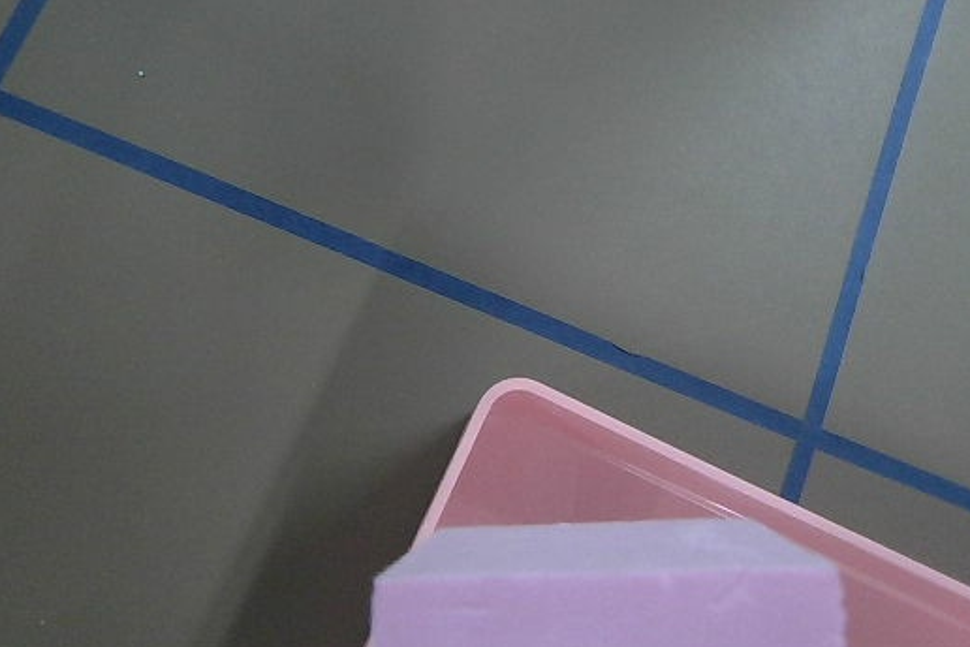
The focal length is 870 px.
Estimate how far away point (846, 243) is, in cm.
43.0
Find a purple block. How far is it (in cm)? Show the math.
Location: (673, 602)
Opposite edges: (373, 603), (841, 603)
Size in the image = 841 - 373 = 468 px
Real size ≈ 5.7 cm
Distance = focal length × real size / size in the image = 870 × 5.7 / 468 = 10.6 cm
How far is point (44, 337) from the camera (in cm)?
36.5
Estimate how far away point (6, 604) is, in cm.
34.8
